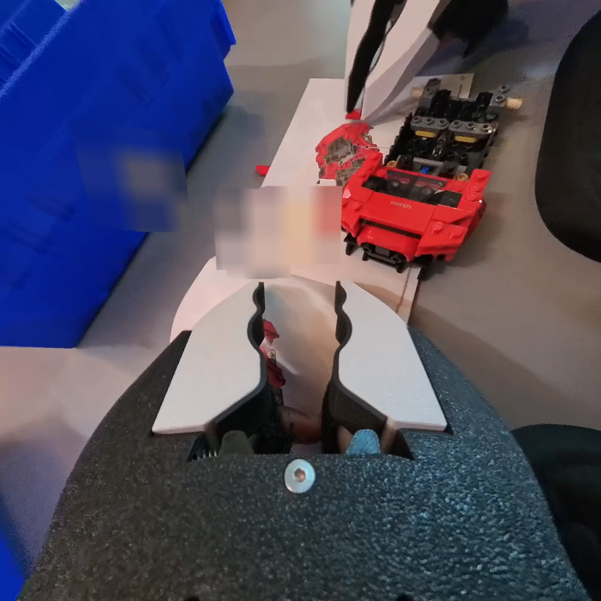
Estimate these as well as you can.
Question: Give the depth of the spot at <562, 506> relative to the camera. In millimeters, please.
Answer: About 89 millimeters

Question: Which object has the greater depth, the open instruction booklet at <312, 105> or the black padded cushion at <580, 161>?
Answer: The open instruction booklet

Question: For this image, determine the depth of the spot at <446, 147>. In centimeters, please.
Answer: About 15.7 centimeters

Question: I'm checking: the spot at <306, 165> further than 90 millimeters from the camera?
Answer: Yep

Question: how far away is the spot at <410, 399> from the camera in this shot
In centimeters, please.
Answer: About 6.8 centimeters

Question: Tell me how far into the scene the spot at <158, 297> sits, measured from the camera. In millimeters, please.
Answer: About 190 millimeters

